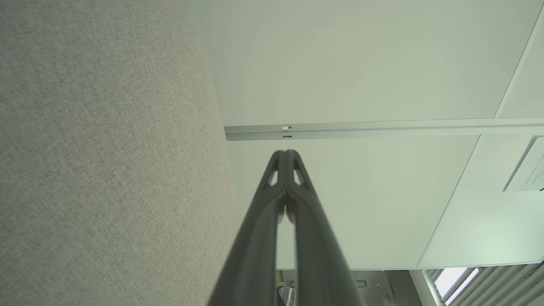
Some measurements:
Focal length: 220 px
[request] Determine whether the spot at column 498, row 153 is positioned farther from the camera than the spot at column 98, row 2. Format: JSON
[reply] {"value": true}
[request] Need depth of the spot at column 162, row 23 from the camera. Use centimeters. Format: JSON
[reply] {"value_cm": 23.6}
[request] How far does the camera sit from the spot at column 348, row 219 (centimeters)? Format: JSON
[reply] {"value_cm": 104.3}
[request] Say the depth of the spot at column 99, row 16. Use centimeters. Format: JSON
[reply] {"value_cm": 15.6}
[request] How far is the spot at column 163, row 119 from me, looking through this camera (centimeters)? Format: JSON
[reply] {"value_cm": 23.3}
[request] Work out how far the spot at column 88, row 235 is from the camera's viewpoint. Use centimeters. Format: JSON
[reply] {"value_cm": 15.0}
